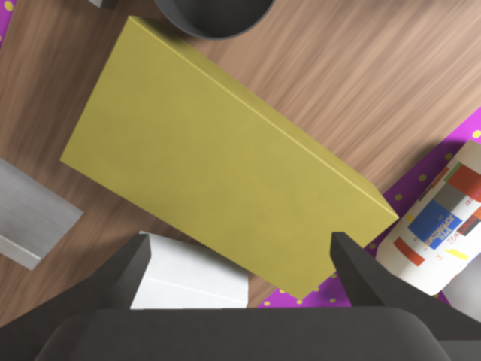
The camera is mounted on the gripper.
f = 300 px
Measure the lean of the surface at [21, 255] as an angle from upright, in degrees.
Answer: 90
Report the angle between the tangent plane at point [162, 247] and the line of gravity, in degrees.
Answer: 0
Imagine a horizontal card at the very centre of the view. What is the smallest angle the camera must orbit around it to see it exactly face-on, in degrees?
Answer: 27
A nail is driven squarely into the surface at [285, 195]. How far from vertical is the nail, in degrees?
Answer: 0
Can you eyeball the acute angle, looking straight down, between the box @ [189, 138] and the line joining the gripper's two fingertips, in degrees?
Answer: 36
